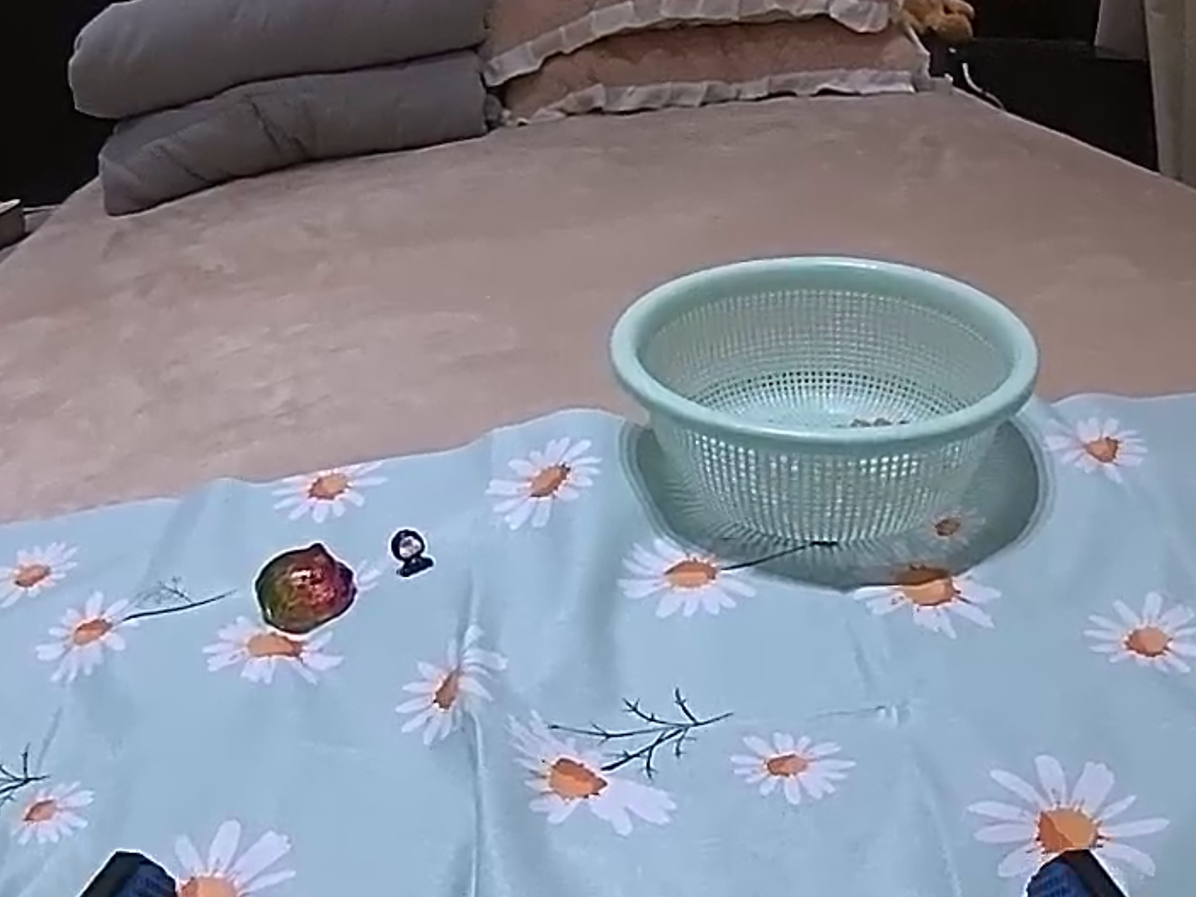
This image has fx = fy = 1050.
Input: Does the daisy-print cloth @ (603,860) lie farther from the camera than the basket @ (831,399), or closer to it?
Output: closer
Input: To get to the daisy-print cloth @ (603,860), must the basket @ (831,399) move right or left in the picture?
Output: left
Input: I need the daisy-print cloth @ (603,860) at the teddy bear. Do I move it left or right in the picture?
Output: right
Input: Quick one: the basket @ (831,399) wider than 20 inches? Reply YES or NO.
Output: NO
